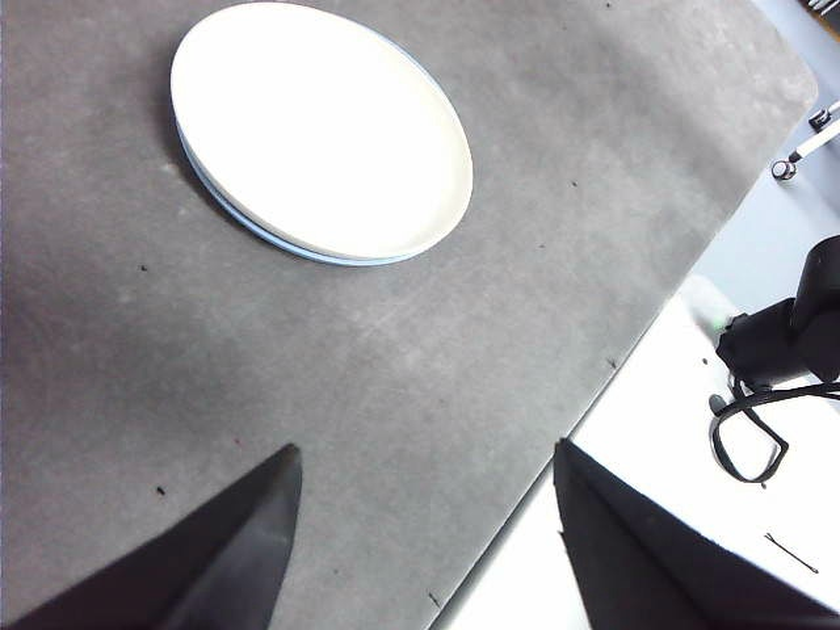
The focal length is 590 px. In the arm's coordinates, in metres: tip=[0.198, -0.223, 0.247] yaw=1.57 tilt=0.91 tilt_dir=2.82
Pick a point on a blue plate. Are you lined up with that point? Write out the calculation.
Blue plate: pixel (217, 196)
Going straight down, the gripper lands at: (271, 564)
Error right in the image ≈ -0.060 m
Error up in the image ≈ 0.199 m
Image right, in the arm's axes = (cos(yaw), sin(yaw)) = (cos(1.57), sin(1.57)) = (0.001, 1.000)
Image up, in the arm's axes = (-sin(yaw), cos(yaw)) = (-1.000, 0.001)
Move = error right × image right + error up × image up = -0.060 × (0.001, 1.000) + 0.199 × (-1.000, 0.001) = (-0.199, -0.060) m
Goal = tip + move = (0.198, -0.223) + (-0.199, -0.060) = (-0.001, -0.283) m
Length of the move = √((-0.199)² + (-0.060)²) = 0.208 m
Lined up (within 0.02 m)? 0.208 ≥ 0.02, so no
